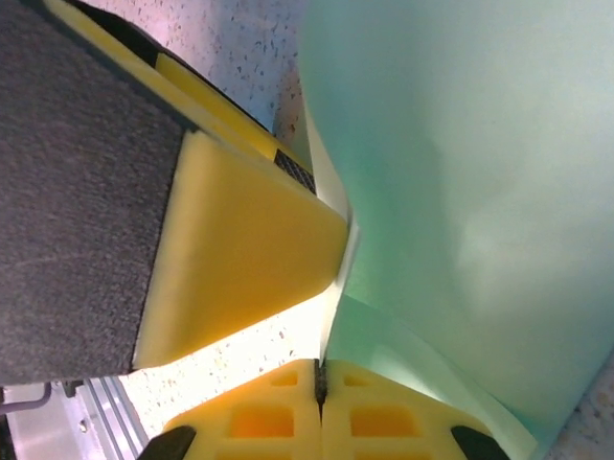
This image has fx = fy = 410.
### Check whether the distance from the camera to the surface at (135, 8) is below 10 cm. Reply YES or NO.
NO

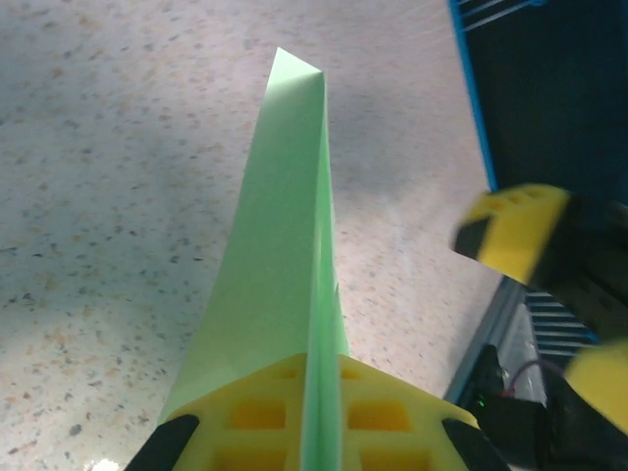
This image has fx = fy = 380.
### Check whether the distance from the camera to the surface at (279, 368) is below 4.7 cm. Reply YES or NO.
NO

